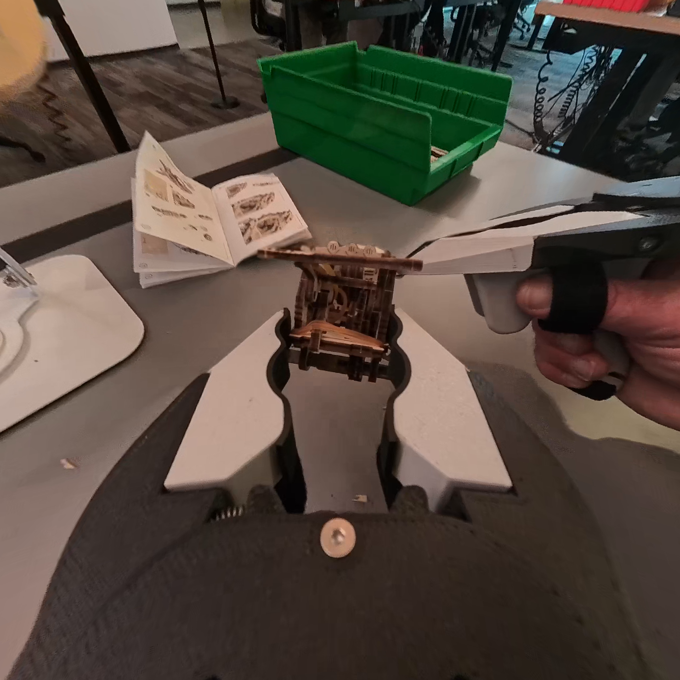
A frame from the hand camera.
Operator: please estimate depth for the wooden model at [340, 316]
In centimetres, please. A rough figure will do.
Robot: 13 centimetres or so.
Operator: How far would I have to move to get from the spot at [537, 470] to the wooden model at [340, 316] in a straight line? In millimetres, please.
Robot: Straight line: 90 millimetres.
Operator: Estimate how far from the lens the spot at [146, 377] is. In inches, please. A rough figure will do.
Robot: Somewhere near 9 inches.
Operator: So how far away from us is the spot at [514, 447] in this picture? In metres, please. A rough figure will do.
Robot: Approximately 0.07 metres.
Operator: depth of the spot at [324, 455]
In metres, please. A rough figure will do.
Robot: It's roughly 0.19 metres from the lens.
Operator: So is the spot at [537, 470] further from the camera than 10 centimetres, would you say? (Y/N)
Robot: N
